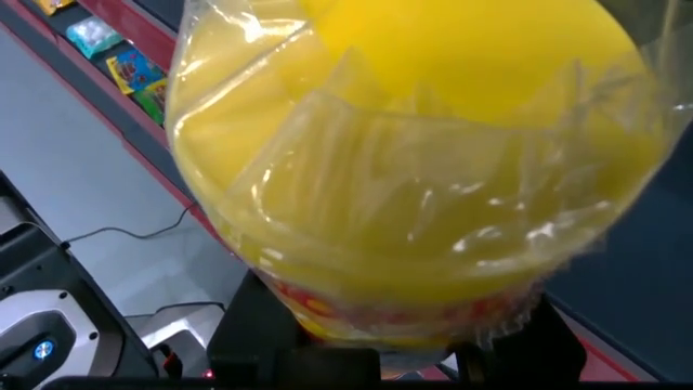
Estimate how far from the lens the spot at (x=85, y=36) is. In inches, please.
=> The camera sees the spot at (x=85, y=36) at a depth of 35.6 inches.
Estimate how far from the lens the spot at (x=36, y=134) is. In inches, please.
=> The camera sees the spot at (x=36, y=134) at a depth of 54.1 inches.
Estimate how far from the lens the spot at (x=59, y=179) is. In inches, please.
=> The camera sees the spot at (x=59, y=179) at a depth of 51.5 inches.
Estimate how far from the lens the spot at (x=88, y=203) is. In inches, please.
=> The camera sees the spot at (x=88, y=203) at a depth of 50.0 inches.
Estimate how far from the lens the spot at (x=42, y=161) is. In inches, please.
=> The camera sees the spot at (x=42, y=161) at a depth of 52.5 inches.
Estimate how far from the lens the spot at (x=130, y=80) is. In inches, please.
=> The camera sees the spot at (x=130, y=80) at a depth of 33.0 inches.
